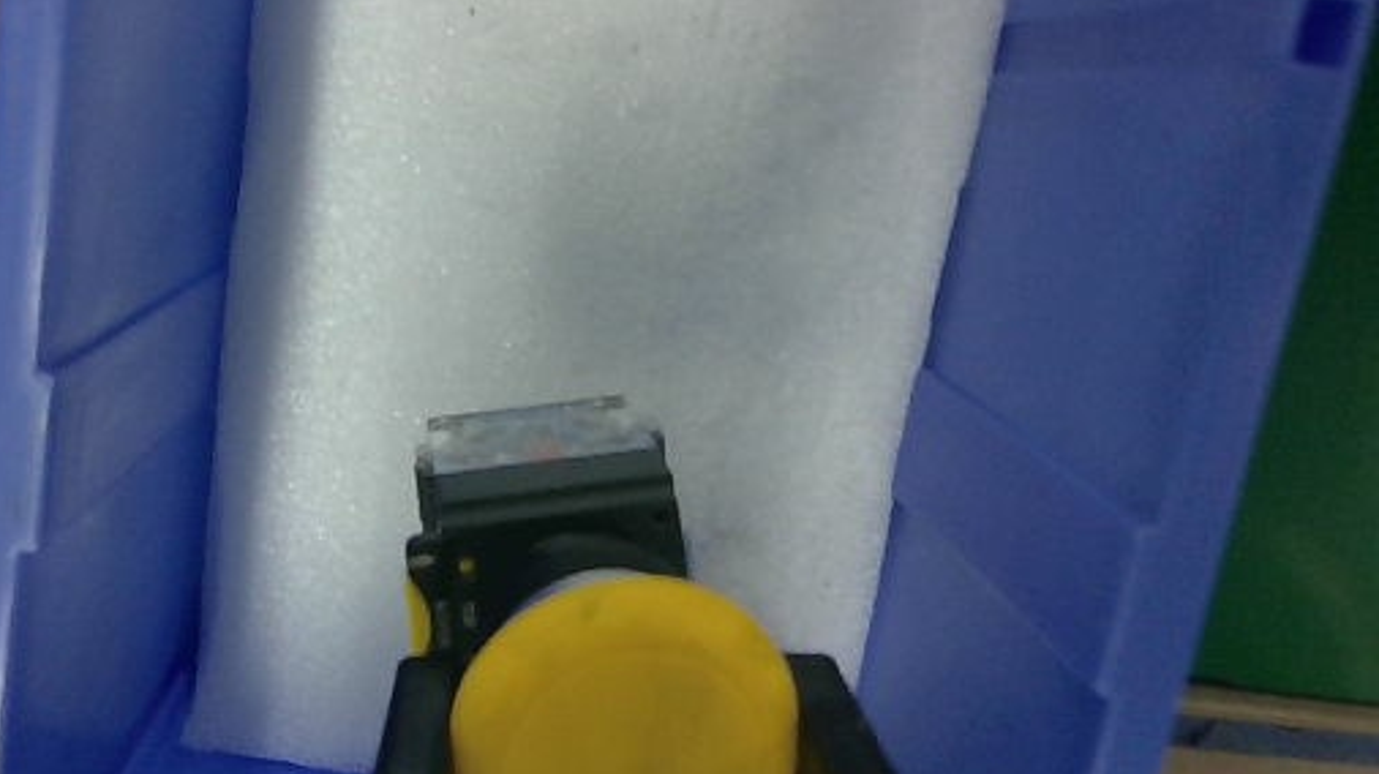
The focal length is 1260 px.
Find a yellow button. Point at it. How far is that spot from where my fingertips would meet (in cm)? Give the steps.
Where the fingertips would meet: pixel (612, 735), depth ≈ 16.0 cm
Yellow button: pixel (625, 720), depth ≈ 13.2 cm
Forward = object depth − fingertip depth = 13.2 − 16.0 = -2.8 cm
Right of the fingertips ≈ -0.1 cm
Down from the fingertips ≈ -1.2 cm
Straight-line distance = √(forward² + right² + down²) = √((-2.8)² + (-0.1)² + (-1.2)²) = 3.0 cm
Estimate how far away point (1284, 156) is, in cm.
19.1
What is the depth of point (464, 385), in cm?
30.4
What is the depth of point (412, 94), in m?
0.29
